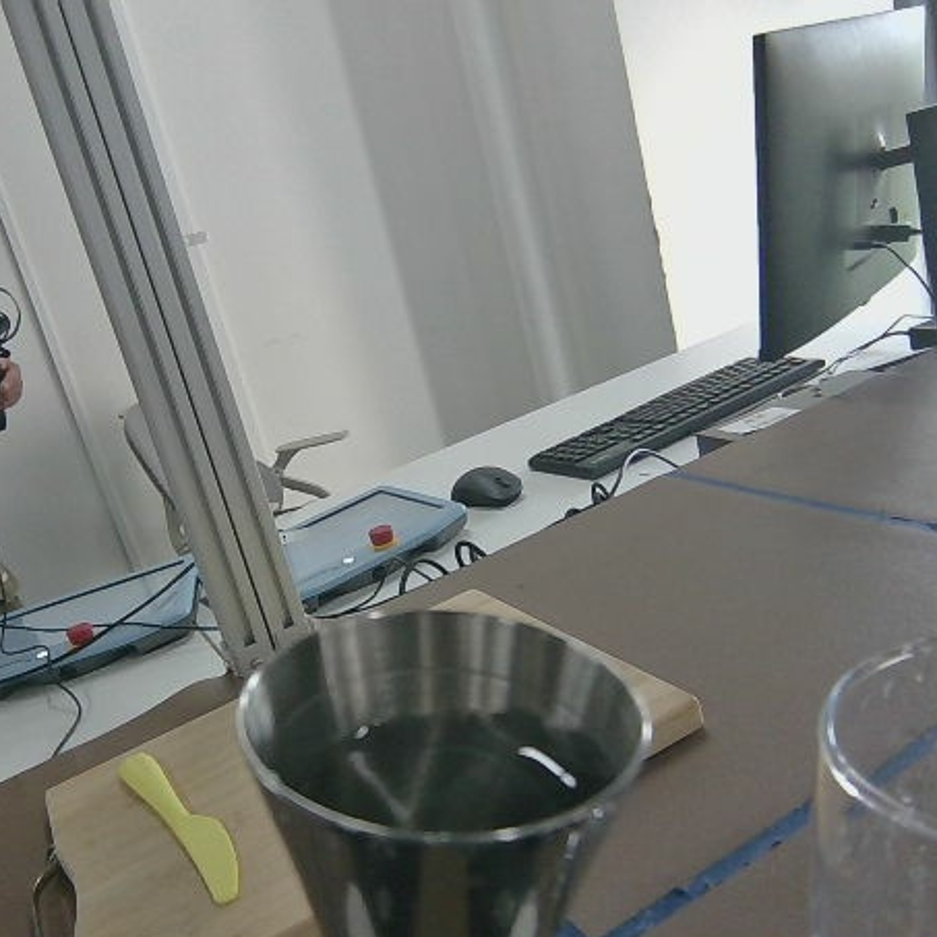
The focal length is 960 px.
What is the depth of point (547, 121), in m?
2.456
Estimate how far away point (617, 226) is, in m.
2.396
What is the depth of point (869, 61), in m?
1.041
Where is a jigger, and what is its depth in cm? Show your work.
Pixel: (439, 869)
Endpoints: (263, 801), (617, 801)
Apparent size = 617 − 263 = 354 px
Real size ≈ 6.0 cm
Depth = focal length × real size ÷ apparent size = 960 × 6.0 ÷ 354 = 16.3 cm
